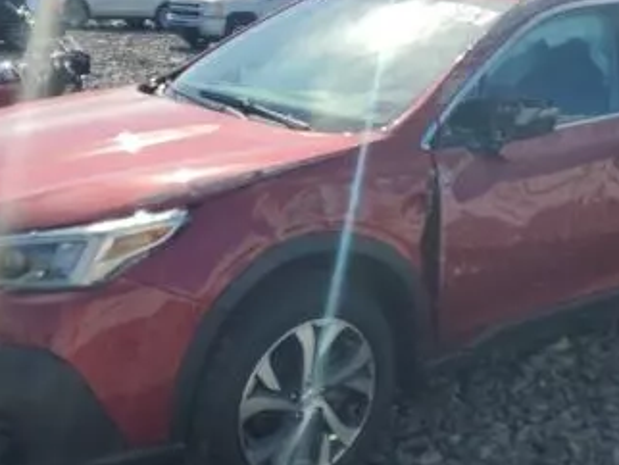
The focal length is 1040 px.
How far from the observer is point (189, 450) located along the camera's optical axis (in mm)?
3238

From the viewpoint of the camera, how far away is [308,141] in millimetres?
3530

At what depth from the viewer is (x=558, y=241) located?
13.3 ft

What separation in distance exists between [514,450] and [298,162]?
58.8 inches

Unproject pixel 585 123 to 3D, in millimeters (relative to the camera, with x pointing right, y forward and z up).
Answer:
(1109, 4133, 437)

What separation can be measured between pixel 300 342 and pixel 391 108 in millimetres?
930

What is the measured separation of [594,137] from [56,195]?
218 centimetres

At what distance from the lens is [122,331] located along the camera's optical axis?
9.78ft

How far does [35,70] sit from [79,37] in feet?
54.5

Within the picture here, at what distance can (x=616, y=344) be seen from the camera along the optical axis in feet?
16.3

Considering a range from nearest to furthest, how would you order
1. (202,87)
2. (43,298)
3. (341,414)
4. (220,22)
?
(43,298), (341,414), (202,87), (220,22)

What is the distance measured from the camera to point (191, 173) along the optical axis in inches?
127

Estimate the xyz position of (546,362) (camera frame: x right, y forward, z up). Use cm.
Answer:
(108, 470, -59)

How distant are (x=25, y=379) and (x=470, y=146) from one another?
5.68 ft

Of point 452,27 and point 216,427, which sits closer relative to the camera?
point 216,427

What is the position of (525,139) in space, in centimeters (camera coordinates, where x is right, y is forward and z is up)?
(81, 387, 35)

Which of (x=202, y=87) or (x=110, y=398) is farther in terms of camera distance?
(x=202, y=87)

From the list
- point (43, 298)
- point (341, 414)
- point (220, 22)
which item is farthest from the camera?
point (220, 22)

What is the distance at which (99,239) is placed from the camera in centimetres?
297

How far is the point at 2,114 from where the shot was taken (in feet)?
13.8

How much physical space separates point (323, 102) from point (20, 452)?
167 cm

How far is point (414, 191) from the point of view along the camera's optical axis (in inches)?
140
